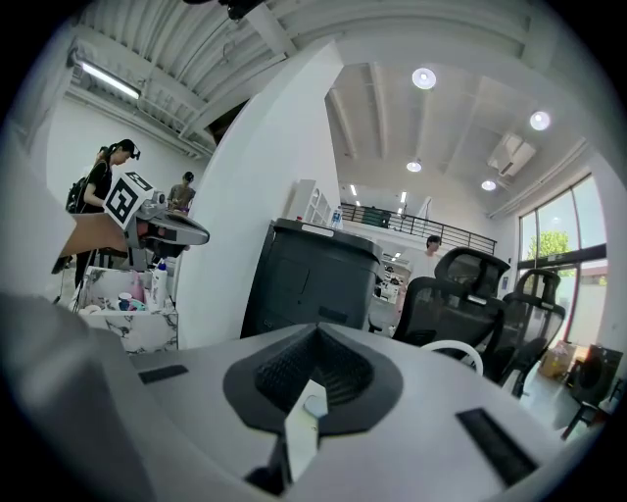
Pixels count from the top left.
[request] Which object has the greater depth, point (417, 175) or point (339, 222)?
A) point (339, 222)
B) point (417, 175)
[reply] B
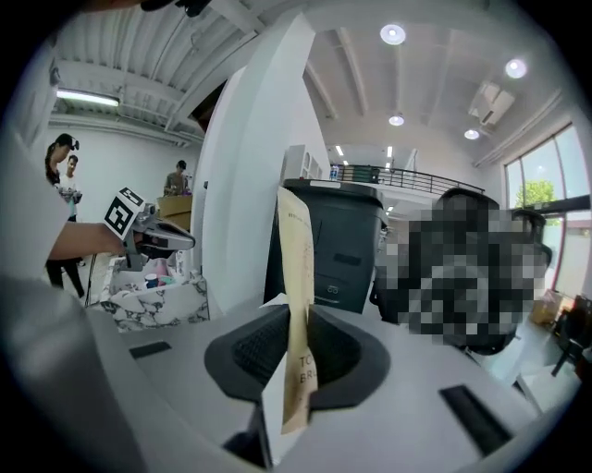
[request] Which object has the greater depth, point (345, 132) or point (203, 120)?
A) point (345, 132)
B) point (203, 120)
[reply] A
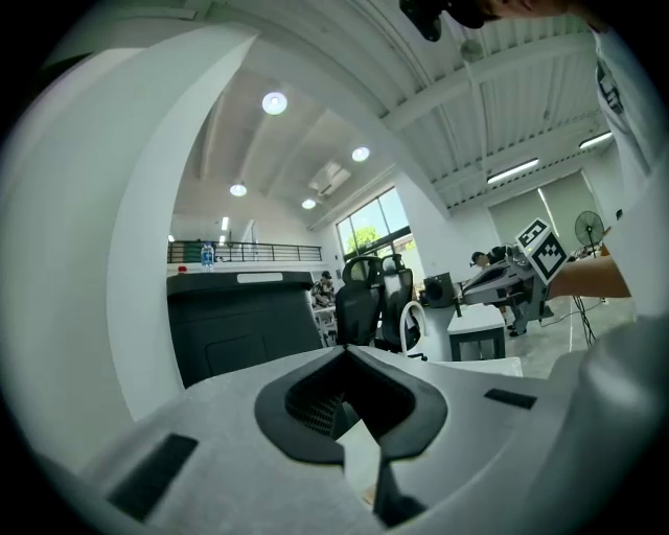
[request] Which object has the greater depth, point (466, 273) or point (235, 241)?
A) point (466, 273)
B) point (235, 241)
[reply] B
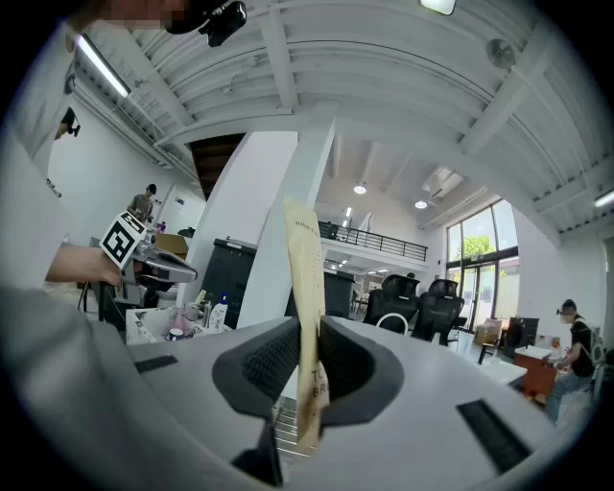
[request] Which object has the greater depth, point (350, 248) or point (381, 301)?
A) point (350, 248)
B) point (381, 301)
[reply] A
